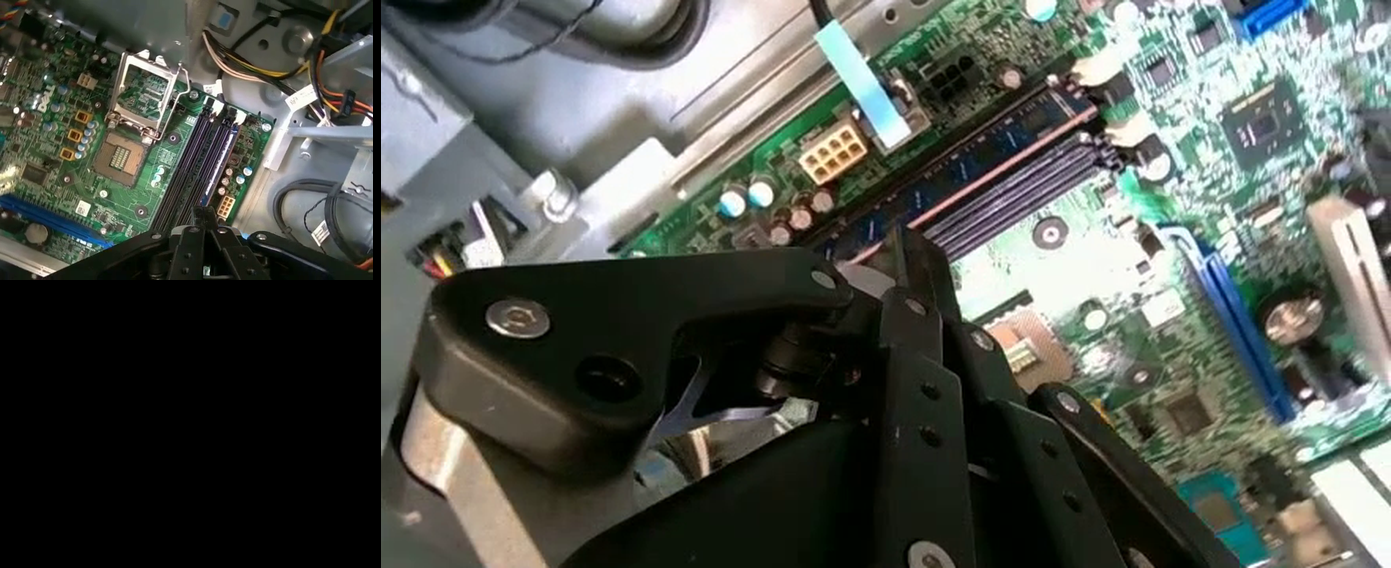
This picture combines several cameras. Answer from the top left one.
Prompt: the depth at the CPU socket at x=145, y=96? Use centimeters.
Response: 20.9 cm.

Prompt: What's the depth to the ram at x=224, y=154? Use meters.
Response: 0.183 m.

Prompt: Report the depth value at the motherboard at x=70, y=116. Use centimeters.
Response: 21.0 cm.

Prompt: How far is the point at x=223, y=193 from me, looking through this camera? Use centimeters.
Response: 20.6 cm.

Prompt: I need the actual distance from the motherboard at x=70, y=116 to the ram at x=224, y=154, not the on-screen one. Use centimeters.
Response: 14.3 cm.

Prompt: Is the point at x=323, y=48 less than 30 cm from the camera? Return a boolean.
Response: True

